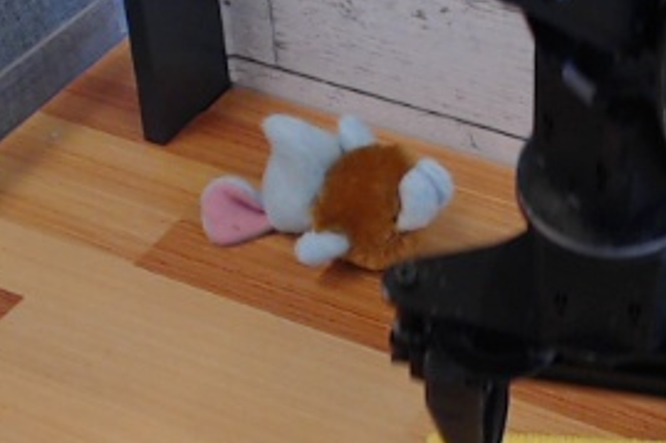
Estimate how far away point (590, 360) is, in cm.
33.9
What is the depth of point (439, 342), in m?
0.356
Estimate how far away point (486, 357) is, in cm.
35.9
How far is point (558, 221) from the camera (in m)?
0.300
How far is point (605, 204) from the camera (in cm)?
29.3
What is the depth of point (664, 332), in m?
0.340
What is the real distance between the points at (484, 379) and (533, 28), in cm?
9.5
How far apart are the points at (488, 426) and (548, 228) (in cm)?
9.0
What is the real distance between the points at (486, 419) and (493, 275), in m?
0.040
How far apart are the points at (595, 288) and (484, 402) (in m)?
0.052
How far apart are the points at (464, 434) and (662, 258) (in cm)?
8.7
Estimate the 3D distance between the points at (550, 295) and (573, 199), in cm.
3.0
